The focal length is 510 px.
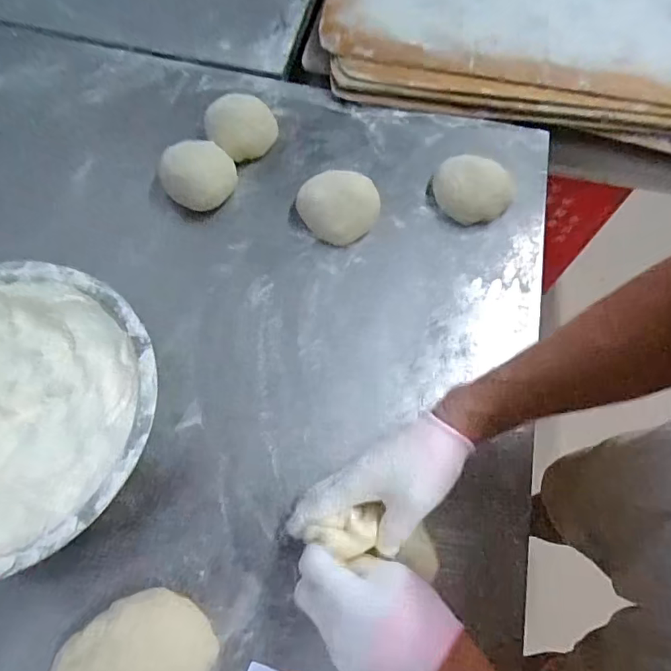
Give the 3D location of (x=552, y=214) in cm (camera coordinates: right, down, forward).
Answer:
(45.2, -25.1, 104.2)

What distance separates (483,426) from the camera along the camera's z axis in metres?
0.419

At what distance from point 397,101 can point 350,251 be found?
0.261 meters

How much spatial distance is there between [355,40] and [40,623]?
2.622ft

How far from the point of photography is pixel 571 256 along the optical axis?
1160mm

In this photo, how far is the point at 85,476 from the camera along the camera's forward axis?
464 millimetres

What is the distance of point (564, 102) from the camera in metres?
0.717

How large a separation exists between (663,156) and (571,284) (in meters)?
0.494

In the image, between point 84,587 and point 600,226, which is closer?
point 84,587

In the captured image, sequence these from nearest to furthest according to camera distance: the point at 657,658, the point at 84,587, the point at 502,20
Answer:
1. the point at 84,587
2. the point at 657,658
3. the point at 502,20

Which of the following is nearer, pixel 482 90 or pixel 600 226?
pixel 482 90

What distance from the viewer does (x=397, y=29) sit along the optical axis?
0.818 m

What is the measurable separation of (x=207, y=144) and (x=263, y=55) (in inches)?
9.25

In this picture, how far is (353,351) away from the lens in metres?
0.583

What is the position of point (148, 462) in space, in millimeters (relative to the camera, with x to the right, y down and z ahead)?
(-191, 130, 527)

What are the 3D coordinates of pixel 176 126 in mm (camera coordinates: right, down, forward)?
(-230, -304, 742)

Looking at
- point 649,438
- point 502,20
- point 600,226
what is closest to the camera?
point 649,438

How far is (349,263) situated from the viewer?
0.634m

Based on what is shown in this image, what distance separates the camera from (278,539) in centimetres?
50.0

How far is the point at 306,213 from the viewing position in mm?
632

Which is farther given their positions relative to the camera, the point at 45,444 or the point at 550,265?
the point at 550,265

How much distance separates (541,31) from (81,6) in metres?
0.775

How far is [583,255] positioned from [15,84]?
1125 mm
